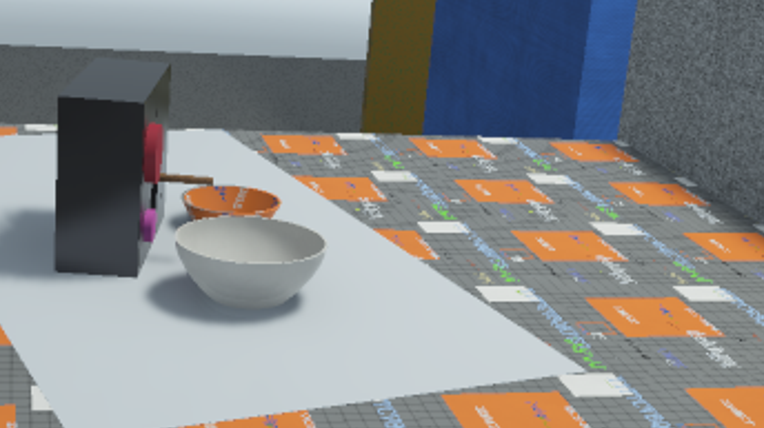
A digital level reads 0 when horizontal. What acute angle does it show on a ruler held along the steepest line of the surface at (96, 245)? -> 90°
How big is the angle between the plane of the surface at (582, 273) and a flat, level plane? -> 0°
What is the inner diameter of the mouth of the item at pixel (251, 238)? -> 0.108 m
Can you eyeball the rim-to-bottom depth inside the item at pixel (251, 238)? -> 0.042 m
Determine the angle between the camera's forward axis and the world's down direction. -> 74°
